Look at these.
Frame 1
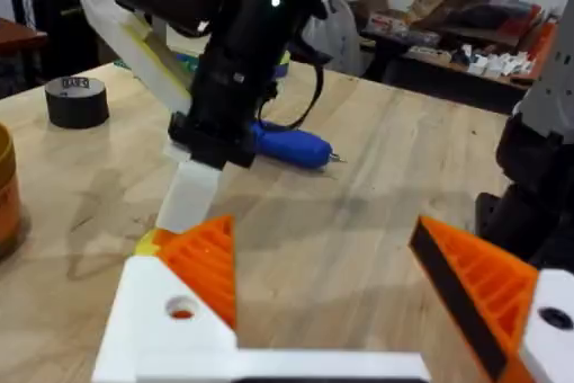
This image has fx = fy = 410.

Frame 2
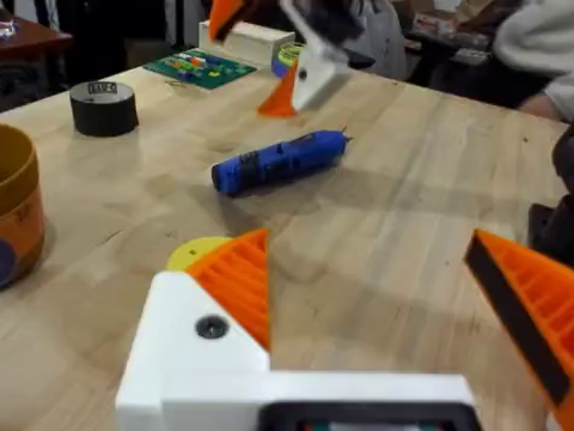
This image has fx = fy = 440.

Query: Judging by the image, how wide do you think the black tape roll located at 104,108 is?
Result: 8.4 centimeters
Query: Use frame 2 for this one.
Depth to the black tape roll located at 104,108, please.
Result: 57.5 centimeters
